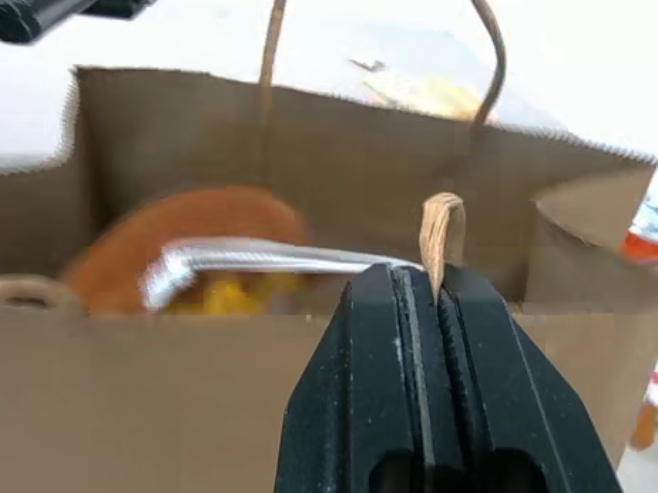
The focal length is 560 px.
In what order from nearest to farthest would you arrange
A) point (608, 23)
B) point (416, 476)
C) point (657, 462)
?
point (416, 476)
point (657, 462)
point (608, 23)

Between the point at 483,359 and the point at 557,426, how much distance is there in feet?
0.035

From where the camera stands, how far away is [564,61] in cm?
72.0

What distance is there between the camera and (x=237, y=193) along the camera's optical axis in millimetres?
249

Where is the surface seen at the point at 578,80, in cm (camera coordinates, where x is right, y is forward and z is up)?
(32.7, 70.9, 21.7)

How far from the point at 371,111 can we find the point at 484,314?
199mm

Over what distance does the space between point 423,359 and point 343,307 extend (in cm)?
1.5

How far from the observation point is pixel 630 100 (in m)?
0.656

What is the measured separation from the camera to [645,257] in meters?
0.395

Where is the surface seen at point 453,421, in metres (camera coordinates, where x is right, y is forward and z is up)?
(0.014, 0.061, -0.019)

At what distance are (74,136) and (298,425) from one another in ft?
0.751

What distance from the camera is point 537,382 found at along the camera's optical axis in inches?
2.61

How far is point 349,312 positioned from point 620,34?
731 mm

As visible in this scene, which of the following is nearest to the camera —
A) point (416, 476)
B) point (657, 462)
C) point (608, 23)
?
point (416, 476)

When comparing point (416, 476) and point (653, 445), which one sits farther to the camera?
point (653, 445)

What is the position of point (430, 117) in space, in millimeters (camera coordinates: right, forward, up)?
(47, 254, 59)

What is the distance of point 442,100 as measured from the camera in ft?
1.945

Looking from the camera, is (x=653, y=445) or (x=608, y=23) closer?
(x=653, y=445)

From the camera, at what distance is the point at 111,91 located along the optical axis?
258 millimetres

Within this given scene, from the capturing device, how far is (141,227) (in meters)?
0.224

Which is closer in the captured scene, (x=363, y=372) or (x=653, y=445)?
(x=363, y=372)

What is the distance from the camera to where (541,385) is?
66 millimetres
